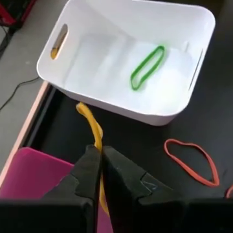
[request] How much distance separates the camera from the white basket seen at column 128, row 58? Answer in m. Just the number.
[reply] 0.337
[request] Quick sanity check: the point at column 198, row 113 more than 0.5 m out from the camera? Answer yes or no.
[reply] no
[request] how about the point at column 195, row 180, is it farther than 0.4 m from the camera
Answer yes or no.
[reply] no
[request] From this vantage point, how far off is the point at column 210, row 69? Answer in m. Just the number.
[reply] 0.321
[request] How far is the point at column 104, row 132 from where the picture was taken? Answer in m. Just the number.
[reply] 0.317
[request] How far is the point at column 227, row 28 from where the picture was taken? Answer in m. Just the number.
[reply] 0.334
